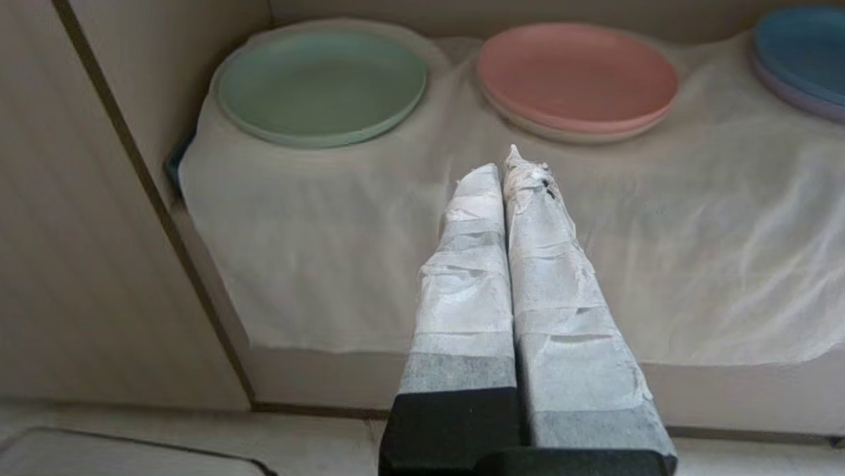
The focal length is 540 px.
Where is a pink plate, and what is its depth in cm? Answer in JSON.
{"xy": [573, 75], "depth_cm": 54.1}
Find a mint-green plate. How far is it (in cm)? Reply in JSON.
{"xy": [319, 88], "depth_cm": 53.3}
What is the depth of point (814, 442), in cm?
73.8
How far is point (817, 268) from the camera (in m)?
0.479
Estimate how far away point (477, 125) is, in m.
0.491
